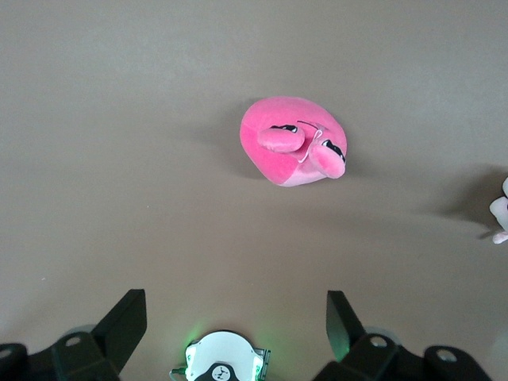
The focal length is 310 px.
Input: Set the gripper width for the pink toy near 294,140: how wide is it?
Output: I'd estimate 6.8 in.
